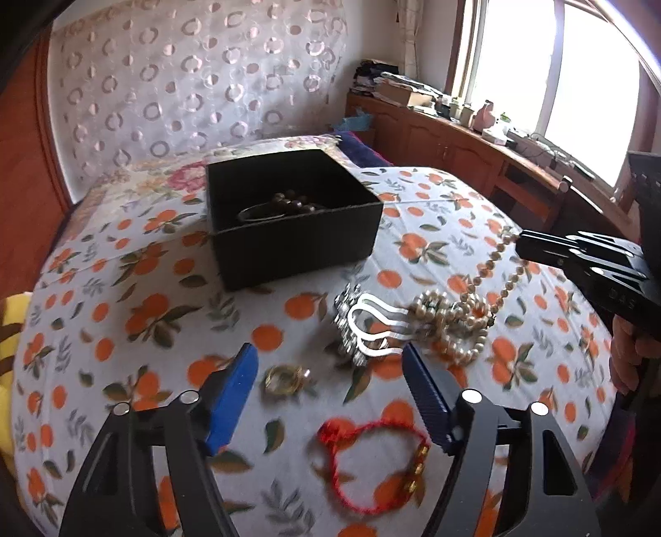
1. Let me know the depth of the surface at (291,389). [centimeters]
Maybe 13.9 cm.
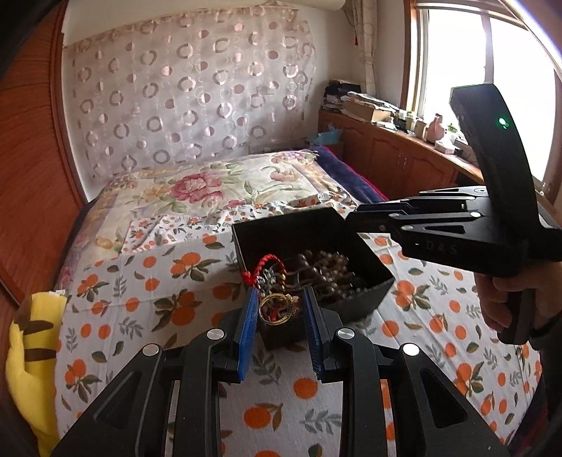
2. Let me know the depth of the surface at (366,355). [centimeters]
Maybe 6.5 cm.
